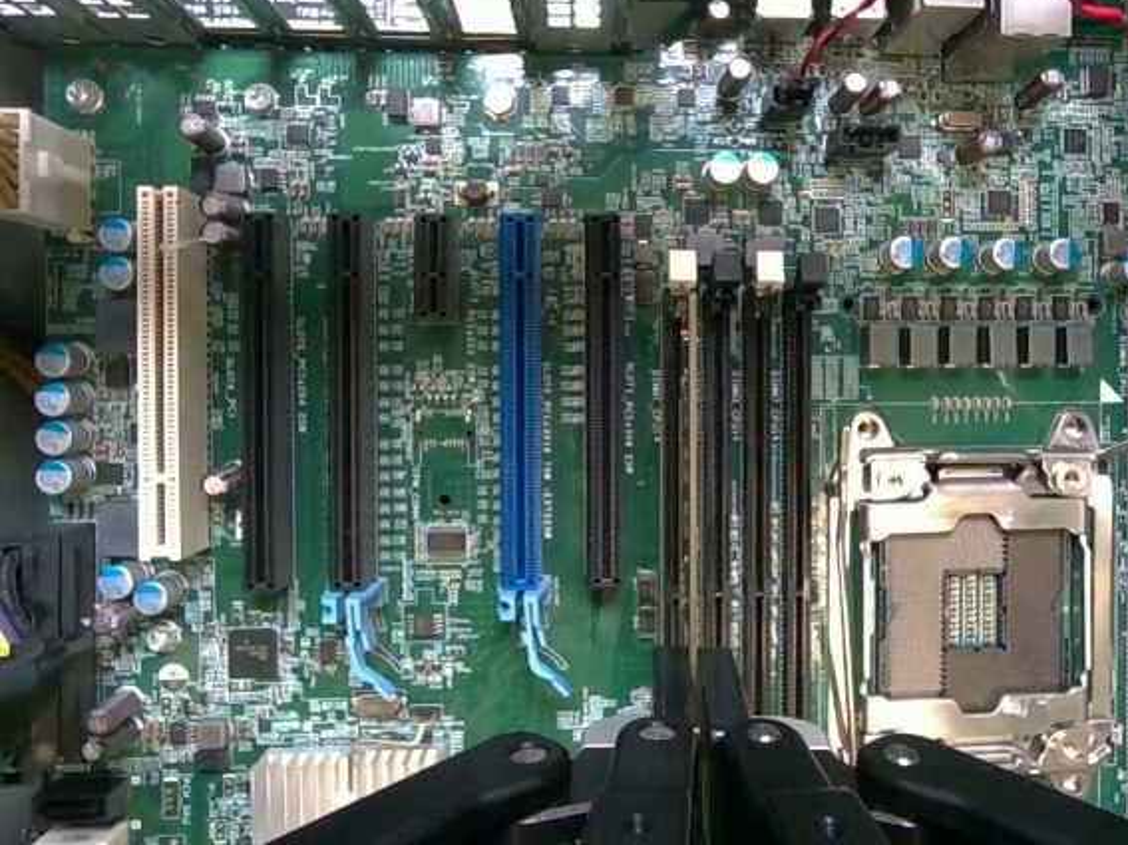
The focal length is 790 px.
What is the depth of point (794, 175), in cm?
20.2
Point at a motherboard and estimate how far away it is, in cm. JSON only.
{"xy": [480, 378], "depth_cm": 19.8}
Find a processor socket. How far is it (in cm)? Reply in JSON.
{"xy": [969, 571], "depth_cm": 20.3}
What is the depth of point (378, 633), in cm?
19.6
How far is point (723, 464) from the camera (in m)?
0.199
